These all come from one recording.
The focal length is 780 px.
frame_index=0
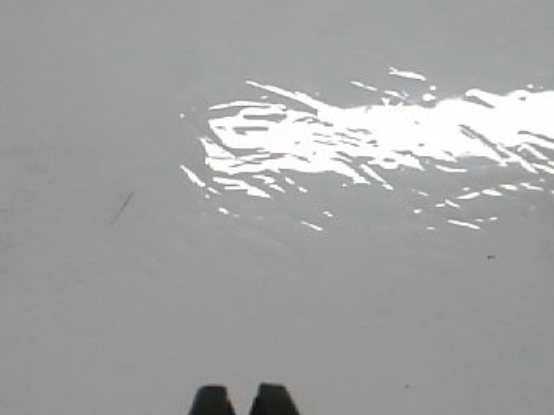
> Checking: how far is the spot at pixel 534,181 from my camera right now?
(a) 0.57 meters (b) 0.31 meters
(b) 0.31 meters
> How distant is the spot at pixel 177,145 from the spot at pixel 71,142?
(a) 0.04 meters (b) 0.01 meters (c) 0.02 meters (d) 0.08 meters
(a) 0.04 meters
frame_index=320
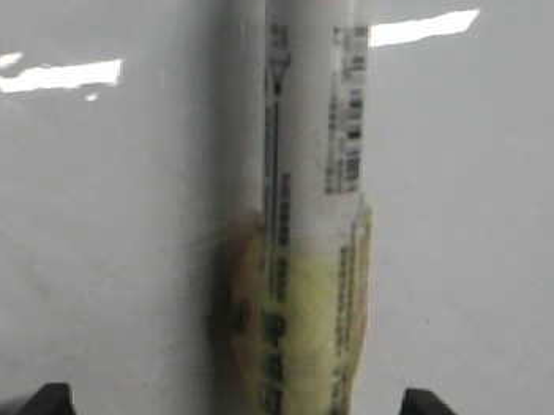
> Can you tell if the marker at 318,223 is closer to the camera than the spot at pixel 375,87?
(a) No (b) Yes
(b) Yes
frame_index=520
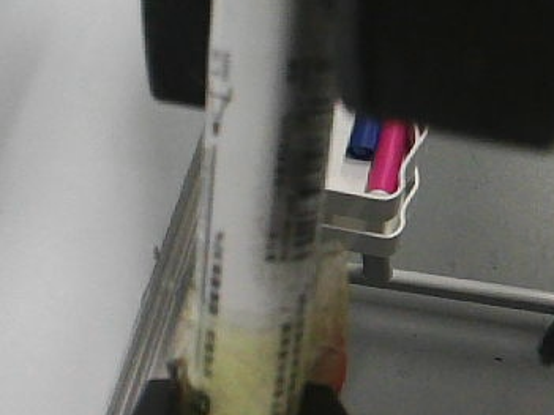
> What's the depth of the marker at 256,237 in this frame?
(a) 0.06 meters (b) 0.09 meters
(b) 0.09 meters
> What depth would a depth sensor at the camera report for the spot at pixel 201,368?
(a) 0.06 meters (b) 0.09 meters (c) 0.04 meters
(b) 0.09 meters
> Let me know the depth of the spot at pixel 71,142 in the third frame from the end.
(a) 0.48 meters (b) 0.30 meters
(b) 0.30 meters
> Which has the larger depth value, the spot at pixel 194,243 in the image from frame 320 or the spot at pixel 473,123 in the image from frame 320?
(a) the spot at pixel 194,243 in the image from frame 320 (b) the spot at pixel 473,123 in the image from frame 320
(b) the spot at pixel 473,123 in the image from frame 320
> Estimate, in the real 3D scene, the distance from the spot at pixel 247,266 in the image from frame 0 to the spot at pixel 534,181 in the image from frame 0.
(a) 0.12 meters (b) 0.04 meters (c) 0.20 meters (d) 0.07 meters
(a) 0.12 meters
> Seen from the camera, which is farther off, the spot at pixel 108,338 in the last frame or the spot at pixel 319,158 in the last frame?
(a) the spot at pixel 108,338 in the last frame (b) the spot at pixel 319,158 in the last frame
(a) the spot at pixel 108,338 in the last frame
